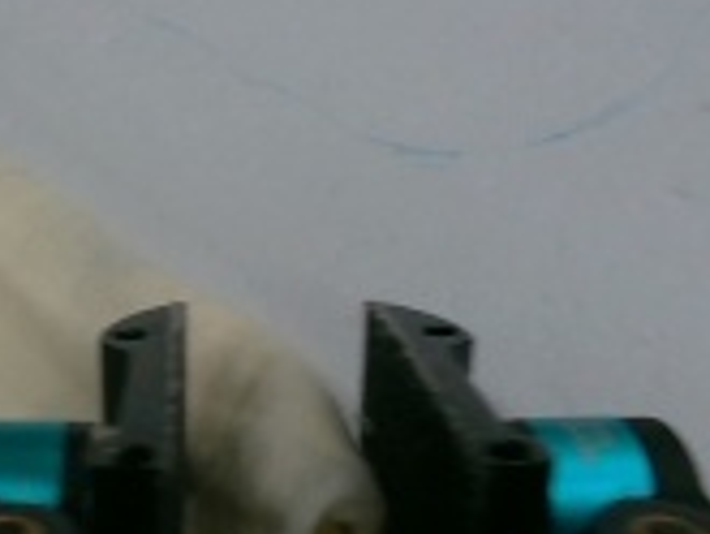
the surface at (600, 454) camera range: 78mm.
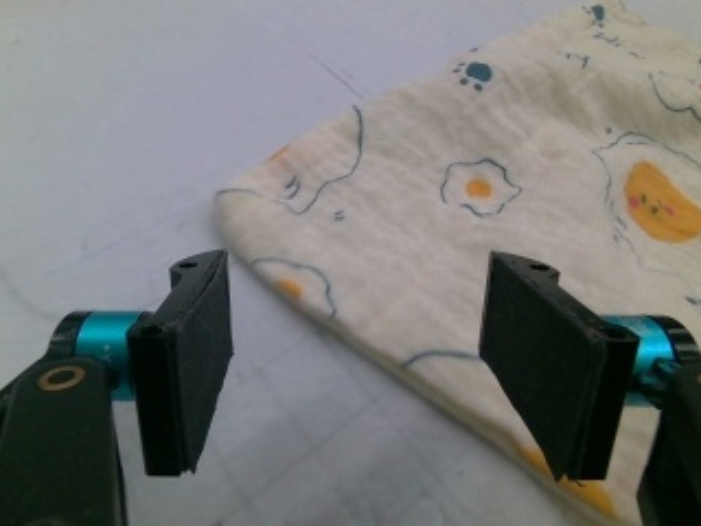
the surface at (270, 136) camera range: 177mm.
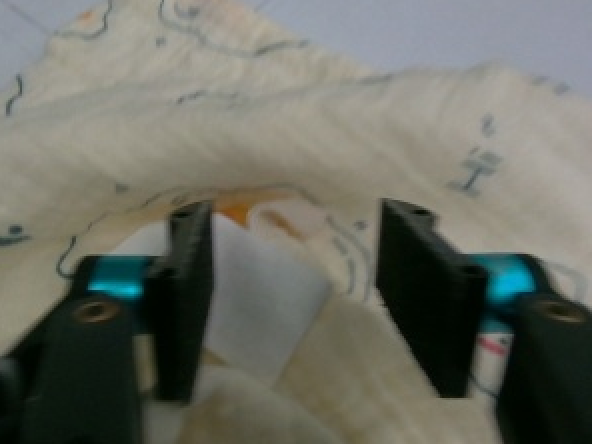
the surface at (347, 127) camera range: 110mm.
